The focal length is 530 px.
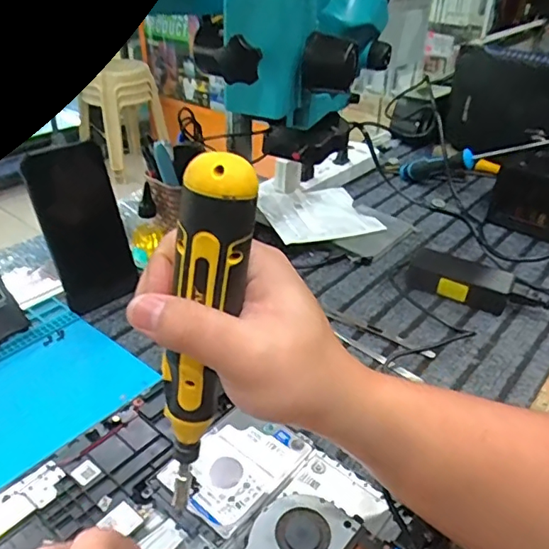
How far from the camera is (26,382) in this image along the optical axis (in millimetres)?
473

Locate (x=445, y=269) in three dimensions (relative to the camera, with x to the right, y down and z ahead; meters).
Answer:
(0.187, -0.005, 0.582)

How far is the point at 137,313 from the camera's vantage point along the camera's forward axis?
25.4 cm

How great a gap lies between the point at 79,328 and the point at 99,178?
0.502ft

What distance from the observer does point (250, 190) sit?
0.24m

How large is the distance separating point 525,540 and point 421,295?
1.050 ft

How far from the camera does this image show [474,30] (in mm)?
1913

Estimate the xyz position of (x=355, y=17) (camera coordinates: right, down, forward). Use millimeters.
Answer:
(84, -269, 555)

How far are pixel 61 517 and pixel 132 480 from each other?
50 mm

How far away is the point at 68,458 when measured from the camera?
39.1cm

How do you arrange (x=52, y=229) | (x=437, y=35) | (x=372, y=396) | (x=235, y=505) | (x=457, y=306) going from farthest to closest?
(x=437, y=35)
(x=457, y=306)
(x=52, y=229)
(x=235, y=505)
(x=372, y=396)

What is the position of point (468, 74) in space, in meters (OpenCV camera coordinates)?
(0.321, -0.330, 0.877)

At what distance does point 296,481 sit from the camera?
14.91 inches

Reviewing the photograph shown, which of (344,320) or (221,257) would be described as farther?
(344,320)

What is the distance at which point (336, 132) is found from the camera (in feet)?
2.05

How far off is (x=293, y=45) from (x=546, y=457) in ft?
1.21

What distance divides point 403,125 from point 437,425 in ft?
2.72

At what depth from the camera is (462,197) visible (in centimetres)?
81.9

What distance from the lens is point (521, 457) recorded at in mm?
291

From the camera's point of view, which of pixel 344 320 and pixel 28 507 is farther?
pixel 344 320

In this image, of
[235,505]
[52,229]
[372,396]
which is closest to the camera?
[372,396]

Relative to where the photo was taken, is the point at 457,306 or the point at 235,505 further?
the point at 457,306

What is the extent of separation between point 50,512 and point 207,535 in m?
0.11
